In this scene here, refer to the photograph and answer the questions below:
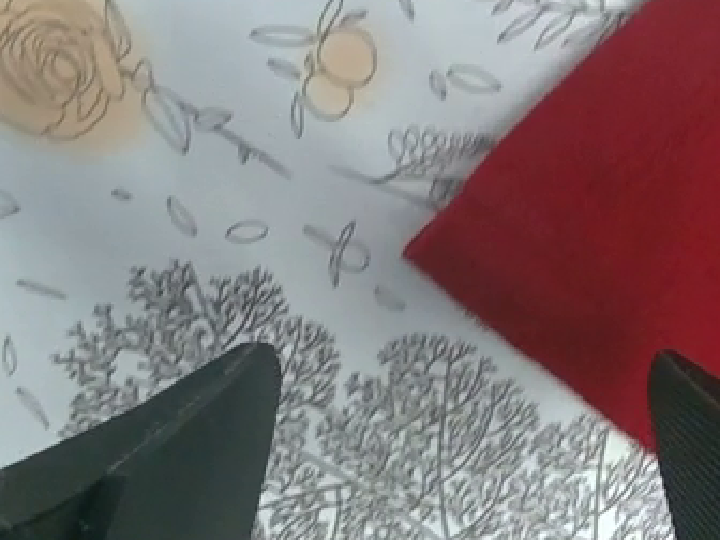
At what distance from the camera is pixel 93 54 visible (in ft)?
0.488

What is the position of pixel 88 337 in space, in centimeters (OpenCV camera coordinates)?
(-5.2, 1.3, 17.0)

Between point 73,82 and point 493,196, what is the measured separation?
76 mm

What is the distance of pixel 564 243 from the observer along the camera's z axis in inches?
6.00

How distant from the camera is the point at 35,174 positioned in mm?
158

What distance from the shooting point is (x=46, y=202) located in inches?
6.31

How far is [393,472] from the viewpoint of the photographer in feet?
0.577

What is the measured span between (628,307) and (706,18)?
0.178 feet

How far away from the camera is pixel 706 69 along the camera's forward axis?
138 mm

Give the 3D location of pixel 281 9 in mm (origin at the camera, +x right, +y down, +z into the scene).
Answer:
(-13, -44, 143)

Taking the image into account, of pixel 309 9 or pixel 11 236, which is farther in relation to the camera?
pixel 11 236

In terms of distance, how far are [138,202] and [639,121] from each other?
0.299 feet

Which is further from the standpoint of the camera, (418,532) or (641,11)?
(418,532)

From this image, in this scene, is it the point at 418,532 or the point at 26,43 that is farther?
the point at 418,532

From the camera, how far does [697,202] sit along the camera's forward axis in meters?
0.147

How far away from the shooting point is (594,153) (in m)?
0.146

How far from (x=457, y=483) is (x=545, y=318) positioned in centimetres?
4.2

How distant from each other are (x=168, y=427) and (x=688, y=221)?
0.319 ft

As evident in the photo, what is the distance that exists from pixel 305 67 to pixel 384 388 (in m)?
0.064

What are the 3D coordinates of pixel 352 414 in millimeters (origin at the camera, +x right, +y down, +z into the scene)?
(-1, 29, 171)

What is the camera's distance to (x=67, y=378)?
0.571ft
